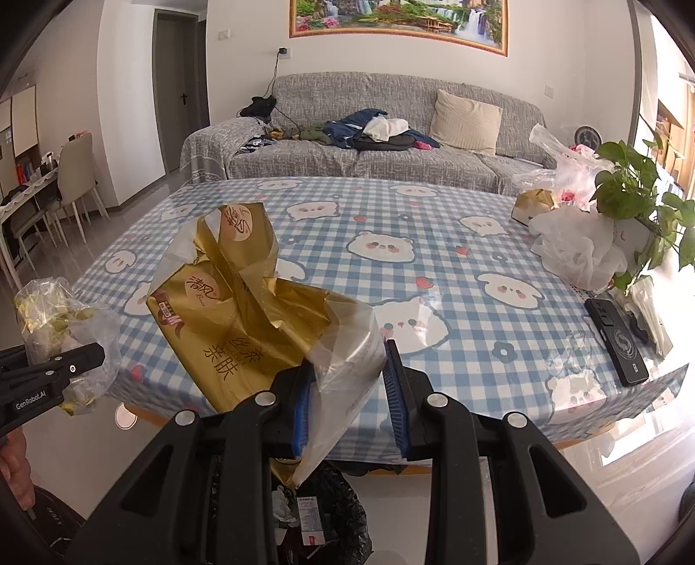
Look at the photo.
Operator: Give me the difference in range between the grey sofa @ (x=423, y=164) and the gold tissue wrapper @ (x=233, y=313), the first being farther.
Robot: 0.941 metres.
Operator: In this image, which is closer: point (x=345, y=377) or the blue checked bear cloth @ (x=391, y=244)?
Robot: Point (x=345, y=377).
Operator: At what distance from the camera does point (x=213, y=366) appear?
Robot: 0.120 metres.
